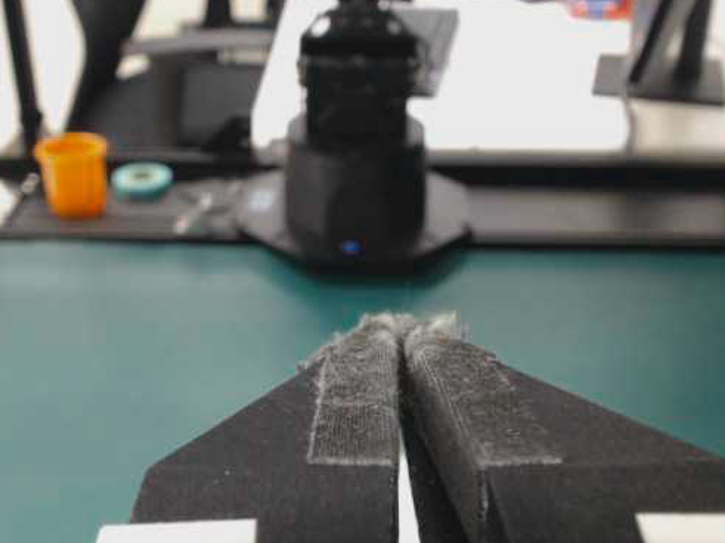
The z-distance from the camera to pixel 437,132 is 108.5 cm.
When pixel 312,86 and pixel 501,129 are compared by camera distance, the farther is pixel 501,129.
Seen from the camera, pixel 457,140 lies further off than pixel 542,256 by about 22.0 cm.
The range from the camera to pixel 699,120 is 117.9 cm.
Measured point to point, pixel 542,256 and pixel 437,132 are 28.9 cm apart.
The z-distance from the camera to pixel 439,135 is 107.6 cm.
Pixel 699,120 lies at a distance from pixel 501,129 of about 26.0 cm.
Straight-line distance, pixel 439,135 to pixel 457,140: 2.3 cm.
